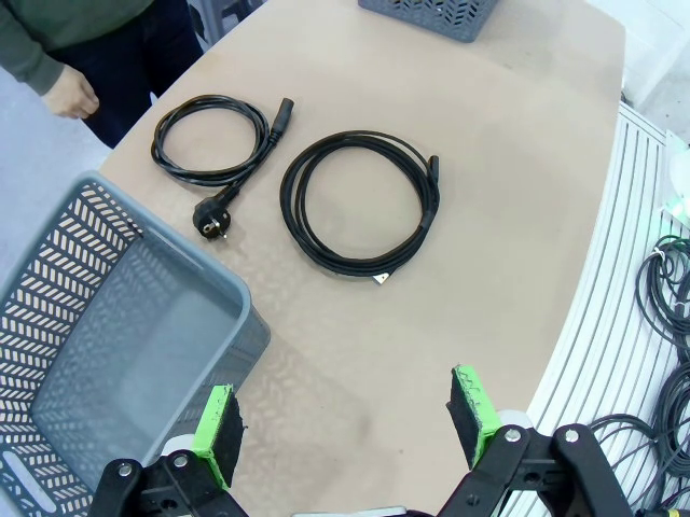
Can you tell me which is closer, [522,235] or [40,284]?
[40,284]

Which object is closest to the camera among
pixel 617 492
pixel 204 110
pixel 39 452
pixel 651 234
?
pixel 617 492

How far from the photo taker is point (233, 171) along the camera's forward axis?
16.17 inches

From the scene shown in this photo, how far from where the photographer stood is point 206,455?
9.5 cm

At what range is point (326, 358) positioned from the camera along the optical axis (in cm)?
36.9

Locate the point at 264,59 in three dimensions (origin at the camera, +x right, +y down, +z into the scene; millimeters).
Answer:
(-123, -310, 481)

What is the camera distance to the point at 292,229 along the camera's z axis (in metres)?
0.385

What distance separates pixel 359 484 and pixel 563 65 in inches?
25.80

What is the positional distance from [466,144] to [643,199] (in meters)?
0.454

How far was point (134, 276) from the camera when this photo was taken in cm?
39.0

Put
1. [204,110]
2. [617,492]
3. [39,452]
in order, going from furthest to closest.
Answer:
[204,110] → [39,452] → [617,492]

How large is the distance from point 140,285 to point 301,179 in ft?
0.704

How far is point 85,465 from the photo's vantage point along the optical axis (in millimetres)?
325

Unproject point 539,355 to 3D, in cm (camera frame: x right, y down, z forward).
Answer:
(19.6, 8.1, 37.0)

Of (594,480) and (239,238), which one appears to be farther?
(239,238)

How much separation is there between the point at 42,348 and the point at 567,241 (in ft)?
2.012

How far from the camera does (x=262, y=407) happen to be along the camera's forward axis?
35.4 centimetres

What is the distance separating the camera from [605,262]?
1.839 feet

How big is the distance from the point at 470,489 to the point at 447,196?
38.0 cm

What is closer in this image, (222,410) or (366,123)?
(222,410)

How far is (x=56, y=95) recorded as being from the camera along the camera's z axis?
45.6cm

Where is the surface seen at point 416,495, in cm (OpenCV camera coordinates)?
(6.3, 21.0, 33.2)

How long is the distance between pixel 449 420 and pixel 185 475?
31.3 centimetres
